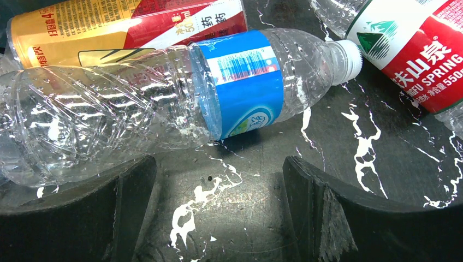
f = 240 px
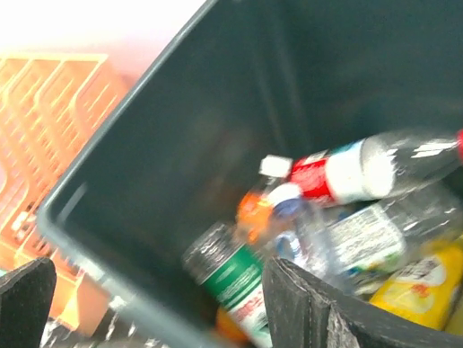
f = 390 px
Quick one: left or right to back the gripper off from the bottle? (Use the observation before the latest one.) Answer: Right
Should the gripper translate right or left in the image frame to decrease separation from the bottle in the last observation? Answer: Right
